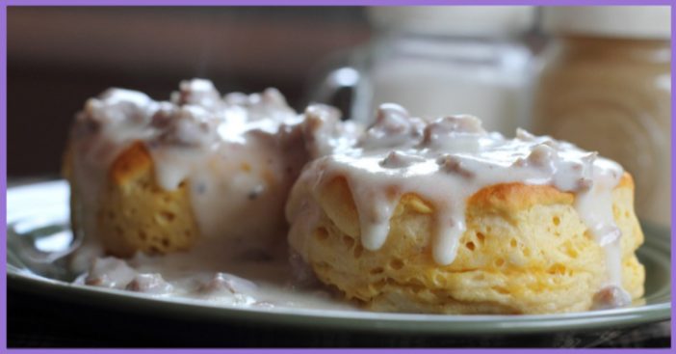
larger camera distance the golden brown biscuit at 488,258 or the jar lid at 455,19 - The jar lid
larger camera distance the surface at 298,263 or the glass jar at 442,65 - The glass jar at 442,65
larger camera distance the surface at 269,127 or the gravy covered biscuit at 468,220 - The surface at 269,127
larger camera distance the surface at 45,227 or the surface at 562,213 - The surface at 45,227
point-to-point distance the jar lid at 455,19–the glass jar at 442,65 - 19 mm
